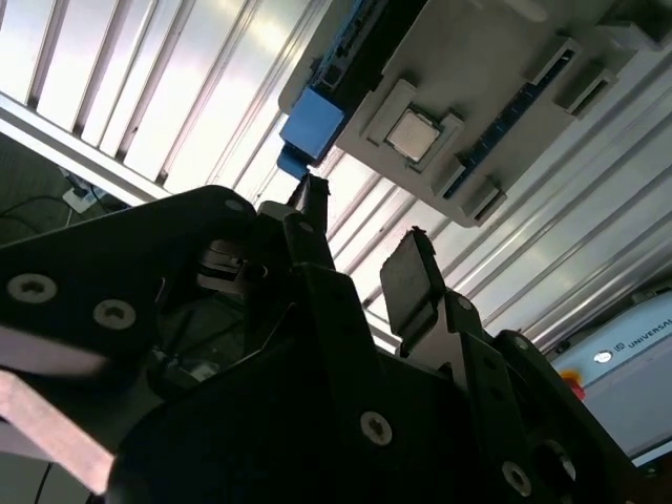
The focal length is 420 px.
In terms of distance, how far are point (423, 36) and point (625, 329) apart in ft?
1.093

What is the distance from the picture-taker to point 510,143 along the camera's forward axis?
34.3 cm

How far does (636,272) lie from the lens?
410 millimetres

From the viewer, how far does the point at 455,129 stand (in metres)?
0.331

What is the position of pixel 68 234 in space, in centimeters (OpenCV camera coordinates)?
(-4.9, -0.3, 7.6)

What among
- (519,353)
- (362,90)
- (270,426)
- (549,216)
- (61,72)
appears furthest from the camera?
(549,216)

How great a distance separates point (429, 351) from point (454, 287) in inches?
13.36

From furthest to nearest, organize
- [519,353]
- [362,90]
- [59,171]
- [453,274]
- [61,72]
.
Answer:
[59,171], [453,274], [61,72], [362,90], [519,353]

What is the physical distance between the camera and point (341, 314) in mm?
84

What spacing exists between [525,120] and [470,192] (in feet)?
0.235

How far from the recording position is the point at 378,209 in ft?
1.283

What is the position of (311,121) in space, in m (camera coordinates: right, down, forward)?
(-0.010, -0.059, 0.192)

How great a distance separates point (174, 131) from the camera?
363mm

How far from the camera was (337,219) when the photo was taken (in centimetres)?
39.9

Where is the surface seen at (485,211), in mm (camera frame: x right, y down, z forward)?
(129, -33, 353)

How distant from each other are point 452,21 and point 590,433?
295 mm

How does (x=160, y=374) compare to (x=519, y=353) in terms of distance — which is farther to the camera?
(x=519, y=353)

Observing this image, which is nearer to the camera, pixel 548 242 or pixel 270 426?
pixel 270 426

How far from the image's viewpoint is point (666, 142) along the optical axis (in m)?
0.344

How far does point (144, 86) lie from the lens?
34.4 centimetres

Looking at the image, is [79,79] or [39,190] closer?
[79,79]

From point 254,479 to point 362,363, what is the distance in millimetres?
26

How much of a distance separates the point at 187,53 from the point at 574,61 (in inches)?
11.65
